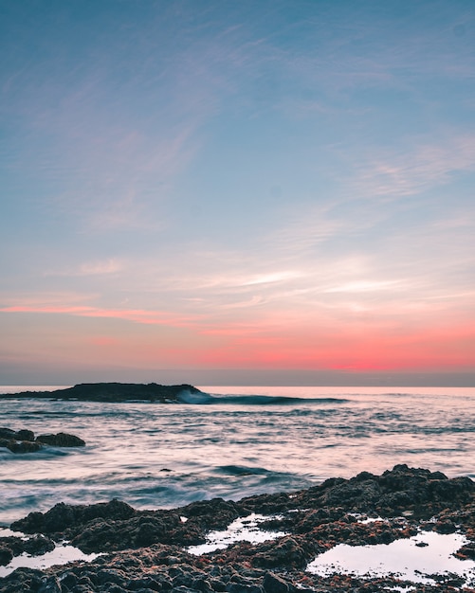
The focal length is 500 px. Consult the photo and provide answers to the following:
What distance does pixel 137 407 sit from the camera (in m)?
67.6

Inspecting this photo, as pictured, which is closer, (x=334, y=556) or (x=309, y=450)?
(x=334, y=556)

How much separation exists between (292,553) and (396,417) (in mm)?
42933

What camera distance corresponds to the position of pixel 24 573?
626 centimetres

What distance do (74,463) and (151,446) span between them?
5.97 metres

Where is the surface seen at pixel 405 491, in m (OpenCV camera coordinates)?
(3.88, 4.50, 11.53)

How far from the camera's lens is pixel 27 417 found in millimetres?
50375

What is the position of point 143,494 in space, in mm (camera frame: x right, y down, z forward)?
(-2631, 5568, 13992)

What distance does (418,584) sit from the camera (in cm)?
641

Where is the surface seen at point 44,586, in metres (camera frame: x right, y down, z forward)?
(-2.12, 3.19, 5.48)

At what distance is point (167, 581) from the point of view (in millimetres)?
5801

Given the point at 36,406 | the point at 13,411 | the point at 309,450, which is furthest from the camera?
the point at 36,406

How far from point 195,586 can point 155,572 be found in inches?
31.6

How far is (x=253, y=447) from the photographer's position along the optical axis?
81.8 ft

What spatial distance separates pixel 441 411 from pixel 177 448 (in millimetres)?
40414

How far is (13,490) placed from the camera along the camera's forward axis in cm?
1454

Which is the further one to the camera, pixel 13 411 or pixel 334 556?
pixel 13 411

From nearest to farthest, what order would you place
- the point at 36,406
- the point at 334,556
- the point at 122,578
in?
the point at 122,578 → the point at 334,556 → the point at 36,406

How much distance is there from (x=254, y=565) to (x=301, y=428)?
101 ft

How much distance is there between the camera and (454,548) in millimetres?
7973

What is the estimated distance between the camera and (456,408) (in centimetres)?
6203

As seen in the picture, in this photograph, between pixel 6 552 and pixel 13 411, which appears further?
pixel 13 411

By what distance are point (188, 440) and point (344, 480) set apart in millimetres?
16541
